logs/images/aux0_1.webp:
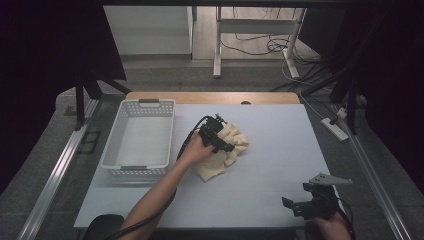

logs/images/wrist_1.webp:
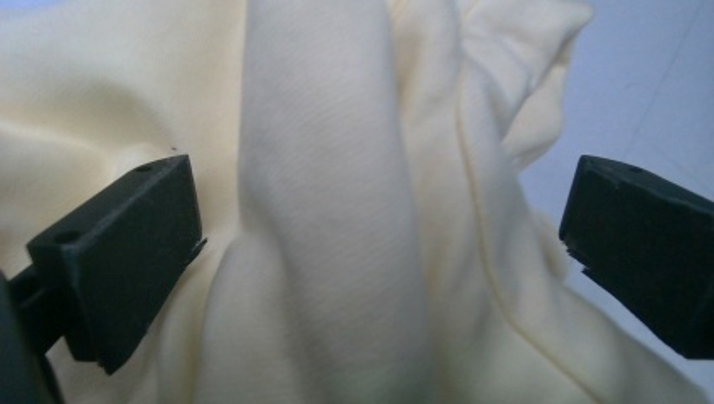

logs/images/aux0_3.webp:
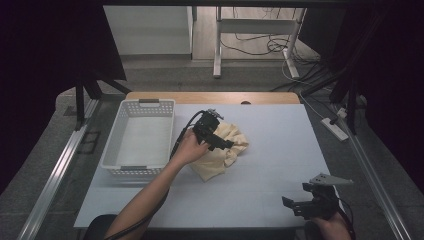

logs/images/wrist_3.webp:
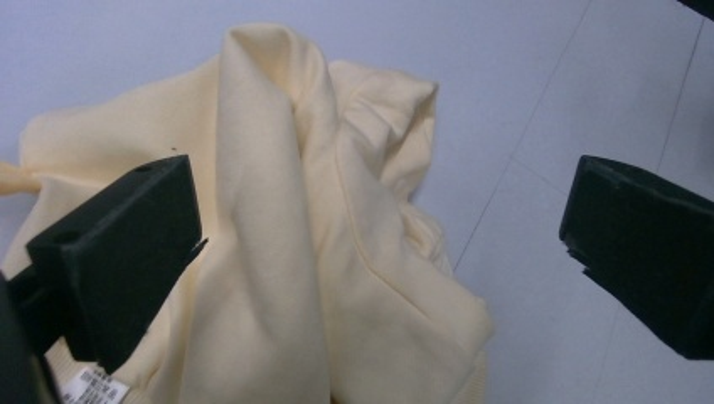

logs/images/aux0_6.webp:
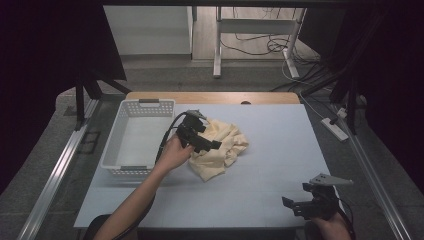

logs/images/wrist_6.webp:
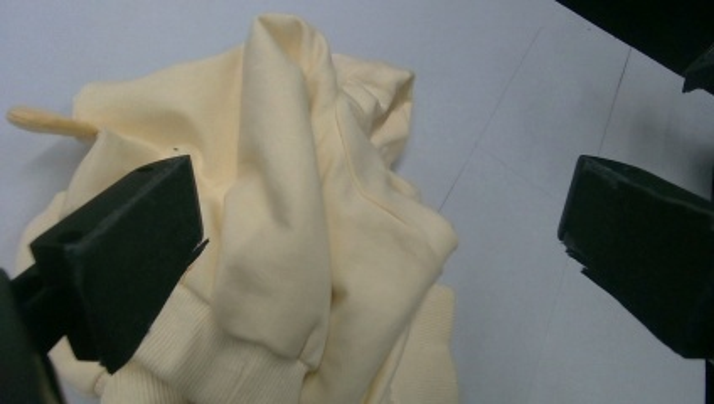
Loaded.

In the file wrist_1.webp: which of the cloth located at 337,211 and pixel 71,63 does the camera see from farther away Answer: Checking the cloth located at 337,211 against pixel 71,63, the farther from the camera turns out to be pixel 71,63.
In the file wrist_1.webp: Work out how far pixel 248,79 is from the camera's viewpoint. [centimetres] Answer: The distance from the camera to pixel 248,79 is 6.1 centimeters.
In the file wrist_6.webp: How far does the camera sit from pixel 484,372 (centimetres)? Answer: Relative to the camera, pixel 484,372 sits at a depth of 19.9 centimeters.
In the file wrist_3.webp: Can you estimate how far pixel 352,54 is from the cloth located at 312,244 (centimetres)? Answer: The straight-line distance between the cloth located at 312,244 and pixel 352,54 is 15.2 centimeters.
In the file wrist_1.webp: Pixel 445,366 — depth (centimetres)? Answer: Pixel 445,366 lies at roughly 6.5 centimeters from the camera.
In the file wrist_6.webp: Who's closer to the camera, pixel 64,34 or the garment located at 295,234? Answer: Depth-wise, of pixel 64,34 and the garment located at 295,234, the nearer is the garment located at 295,234.
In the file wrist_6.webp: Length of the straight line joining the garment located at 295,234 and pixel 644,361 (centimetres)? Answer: The 3D distance between the garment located at 295,234 and pixel 644,361 comes to 23.9 centimeters.
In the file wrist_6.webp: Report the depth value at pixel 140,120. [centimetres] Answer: The range from the camera to pixel 140,120 is 18.3 centimeters.
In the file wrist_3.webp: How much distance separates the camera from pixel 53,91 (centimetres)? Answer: From the lens, pixel 53,91 is about 18.2 centimeters away.
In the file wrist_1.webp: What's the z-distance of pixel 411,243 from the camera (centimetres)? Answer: The distance between the camera and pixel 411,243 comes out to 6.1 centimeters.
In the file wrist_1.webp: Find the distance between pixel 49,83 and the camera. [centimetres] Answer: The distance between the lens and pixel 49,83 is 9.0 centimeters.
